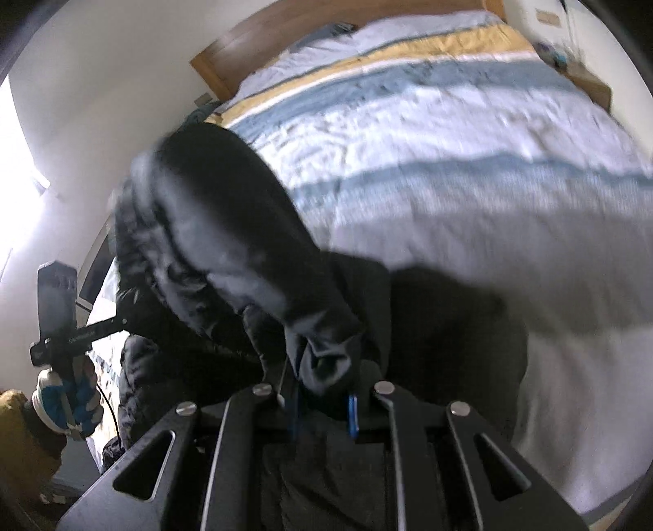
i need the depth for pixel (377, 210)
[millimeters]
About 322 mm.
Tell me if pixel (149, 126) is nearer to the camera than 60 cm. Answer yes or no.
No.
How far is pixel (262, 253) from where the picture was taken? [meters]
About 0.08 m.
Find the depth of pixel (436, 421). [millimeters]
About 64 mm.
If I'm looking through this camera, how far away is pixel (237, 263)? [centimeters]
About 8 cm.
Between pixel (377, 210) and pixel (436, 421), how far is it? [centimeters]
About 29 cm.
